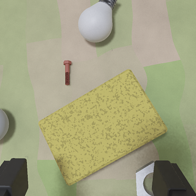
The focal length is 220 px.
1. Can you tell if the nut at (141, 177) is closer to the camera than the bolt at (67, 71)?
Yes
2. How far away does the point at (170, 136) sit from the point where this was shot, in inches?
8.5 in
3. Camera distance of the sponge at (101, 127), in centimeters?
19.8 cm
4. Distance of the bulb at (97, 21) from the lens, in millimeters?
213 mm
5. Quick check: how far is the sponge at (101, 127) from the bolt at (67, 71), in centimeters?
7.6 cm
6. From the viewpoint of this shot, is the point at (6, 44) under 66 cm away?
Yes
